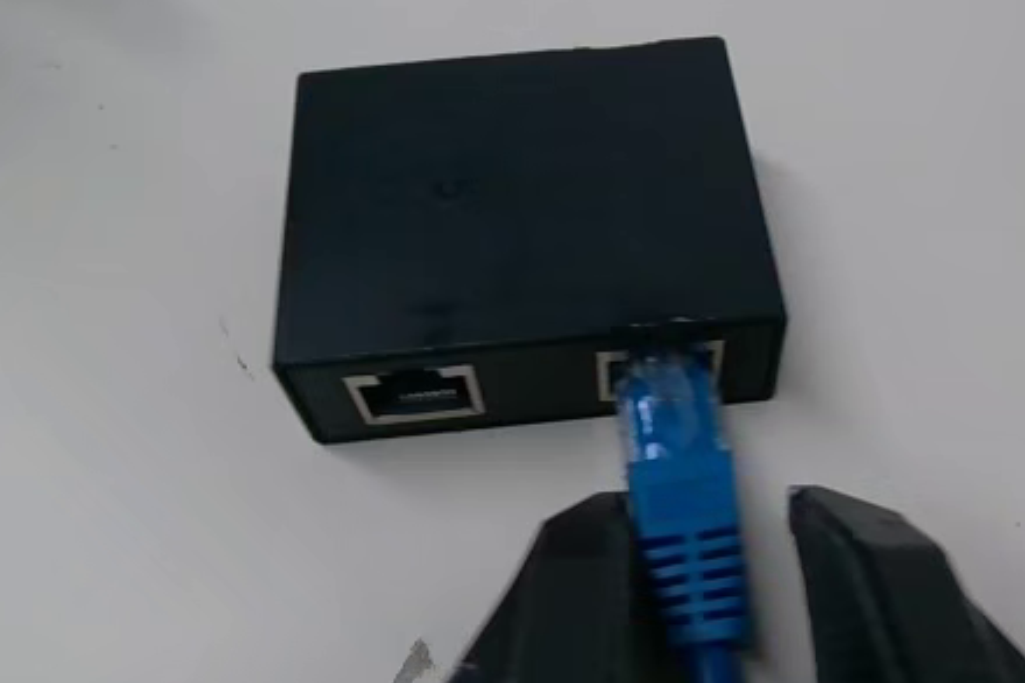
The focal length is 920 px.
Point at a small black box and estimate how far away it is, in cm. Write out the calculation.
Pixel: (518, 217)
Edges: (284, 261), (761, 212)
Size in pixels = √((761 − 284)² + (261 − 212)²) = 480 px
True size ≈ 5.5 cm
Distance = focal length × true size / size in pixels = 920 × 5.5 / 480 = 10.5 cm
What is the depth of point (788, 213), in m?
0.130
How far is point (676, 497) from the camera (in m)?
0.094
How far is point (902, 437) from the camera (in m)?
0.115
